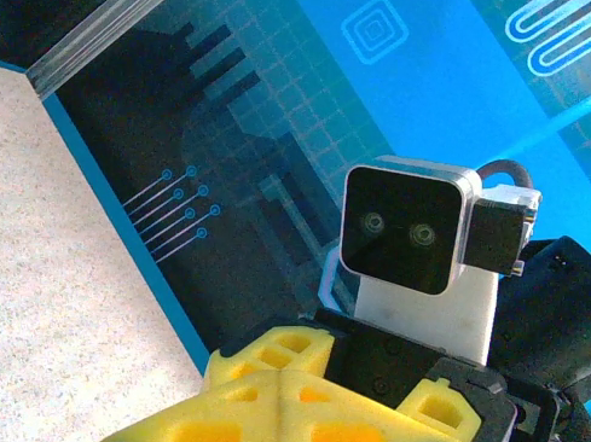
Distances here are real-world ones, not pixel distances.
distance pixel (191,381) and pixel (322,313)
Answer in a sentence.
Pixel (322,313) lies at a distance from pixel (191,381) of about 54.0 centimeters.
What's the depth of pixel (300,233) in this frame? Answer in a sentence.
Relative to the camera, pixel (300,233) sits at a depth of 71.7 centimeters.
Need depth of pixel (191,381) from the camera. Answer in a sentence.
Pixel (191,381) appears at a camera distance of 66.1 centimeters.
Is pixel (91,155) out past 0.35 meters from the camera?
Yes.
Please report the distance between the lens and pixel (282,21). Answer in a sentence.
The z-distance from the camera to pixel (282,21) is 69.8 centimeters.
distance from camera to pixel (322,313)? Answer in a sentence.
Pixel (322,313) is at a depth of 18.2 centimeters.
